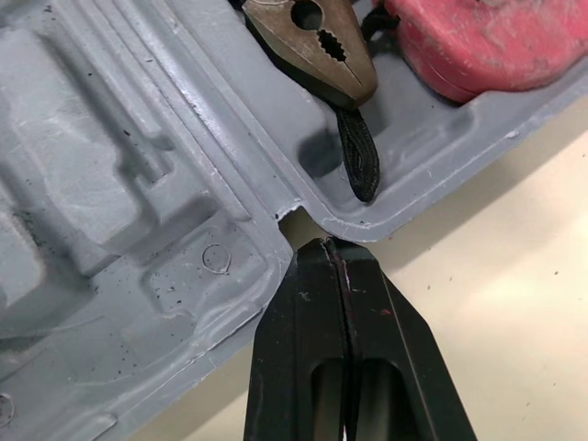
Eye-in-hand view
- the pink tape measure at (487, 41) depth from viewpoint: 9.1 centimeters
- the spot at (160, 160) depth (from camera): 9.8 centimeters
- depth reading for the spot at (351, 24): 9.8 centimeters
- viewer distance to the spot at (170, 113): 9.7 centimeters
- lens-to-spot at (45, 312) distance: 9.7 centimeters
